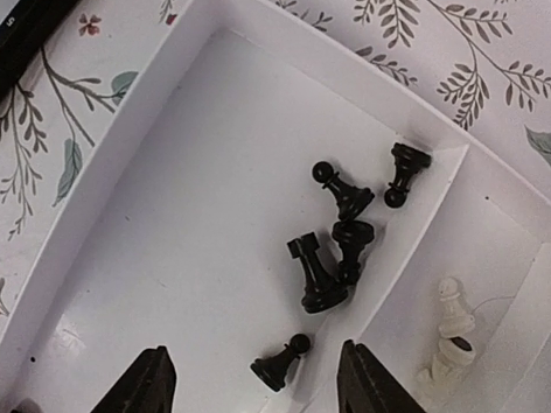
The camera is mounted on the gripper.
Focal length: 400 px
**Question:** How do I reposition the tool tip sideways and up or down so it's aimed at the small pawn located at 271,369?
**Answer:** Right 8 millimetres, then down 42 millimetres

**Question:** Quick one: lateral offset from the jaws to the white tray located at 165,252?
**Answer:** Left 33 millimetres

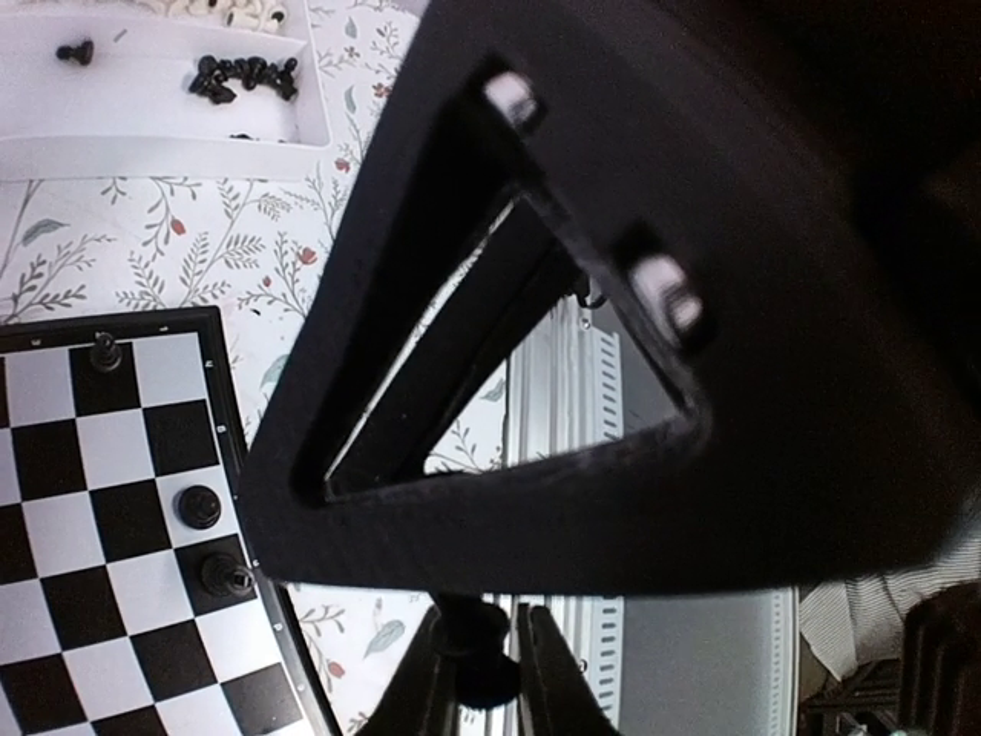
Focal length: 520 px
**Question:** How do I reposition the tool tip sideways and up or down so it's aimed at the white tray located at 117,115?
**Answer:** Left 217 millimetres, then up 117 millimetres

**Question:** Quick one: lateral offset from the jaws to the board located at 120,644?
**Answer:** Left 151 millimetres

